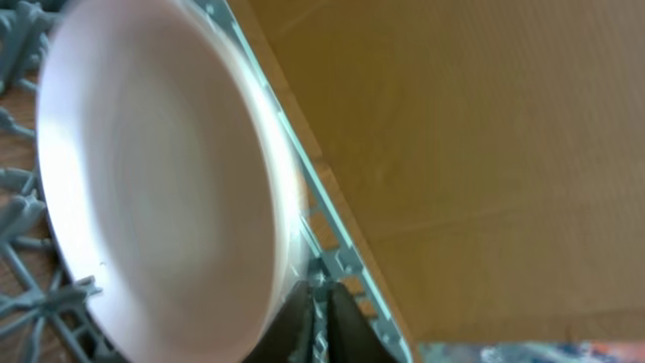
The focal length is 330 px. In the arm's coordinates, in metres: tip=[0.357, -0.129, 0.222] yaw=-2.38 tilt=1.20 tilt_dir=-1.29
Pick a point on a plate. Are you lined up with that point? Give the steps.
Plate: pixel (151, 172)
Going straight down, the gripper lands at: (72, 340)
Offset right in the picture ≈ -0.017 m (as if seen from straight overhead; perspective puts the point's pixel right of the landing spot)
Offset up in the picture ≈ 0.082 m
Picture right, in the arm's axes = (cos(yaw), sin(yaw)) = (cos(-2.38), sin(-2.38)) = (-0.724, -0.690)
Picture up, in the arm's axes = (-sin(yaw), cos(yaw)) = (0.690, -0.724)
Move = offset right * picture right + offset up * picture up = -0.017 * (-0.724, -0.690) + 0.082 * (0.690, -0.724) = (0.069, -0.048) m
Goal = tip + move = (0.357, -0.129) + (0.069, -0.048) = (0.426, -0.177) m
Distance to move = sqrt(0.069^2 + (-0.048)^2) = 0.084 m
Lined up (within 0.02 m)? 0.084 >= 0.02, so no
